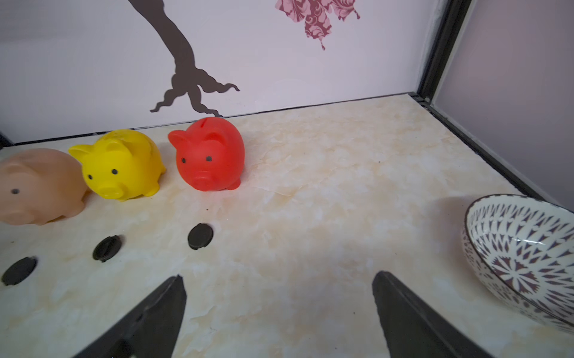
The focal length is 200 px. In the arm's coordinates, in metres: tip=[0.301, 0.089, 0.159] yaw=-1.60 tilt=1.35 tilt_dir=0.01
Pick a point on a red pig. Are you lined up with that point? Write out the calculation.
Red pig: pixel (208, 154)
Going straight down, the gripper lands: below the image
Offset right in the image ≈ -0.113 m
Offset up in the image ≈ 0.196 m
Image right, in the arm's axes = (cos(yaw), sin(yaw)) = (cos(-1.60), sin(-1.60)) = (-0.029, -1.000)
Image up, in the arm's axes = (-sin(yaw), cos(yaw)) = (1.000, -0.029)
Move = offset right × image right + offset up × image up = -0.113 × (-0.029, -1.000) + 0.196 × (1.000, -0.029) = (0.199, 0.107) m
Target = tip + move = (0.301, 0.089) + (0.199, 0.107) = (0.500, 0.196) m
Distance to move = √(0.199² + 0.107²) = 0.226 m
Lined up (within 0.02 m)? 0.226 ≥ 0.02, so no
